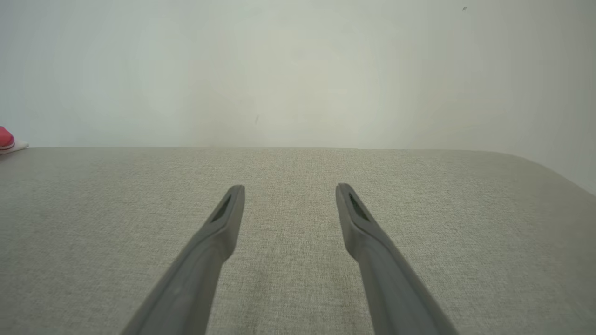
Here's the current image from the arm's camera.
The camera sees the spot at pixel x=51, y=252 at a depth of 16.8 cm.
Of the spot at pixel x=228, y=70 and the spot at pixel x=506, y=273, the camera is farther from the spot at pixel x=228, y=70.
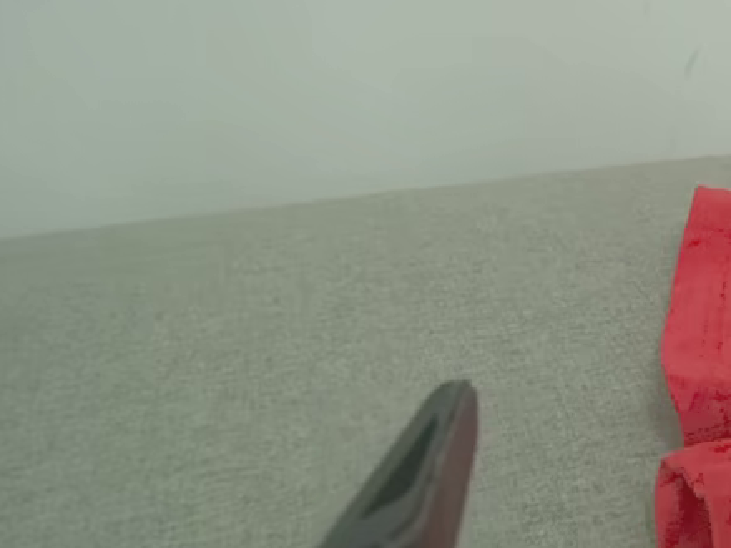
The camera sees the spot at pixel x=686, y=545 at a depth of 16.4 cm.
Of the spot at pixel x=530, y=374 and the spot at pixel x=100, y=112, the camera is farther from the spot at pixel x=100, y=112.
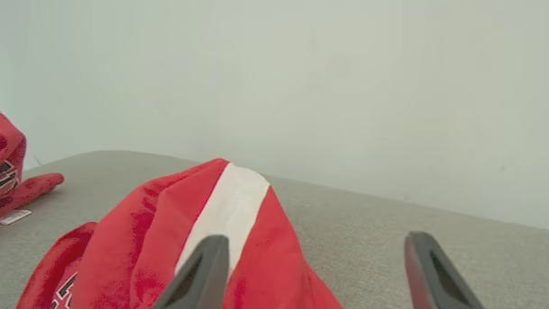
The camera sees the spot at pixel x=393, y=100 at a depth of 57.6 cm.
Of the spot at pixel x=455, y=11 and the spot at pixel x=299, y=299, the camera is farther from the spot at pixel x=455, y=11.
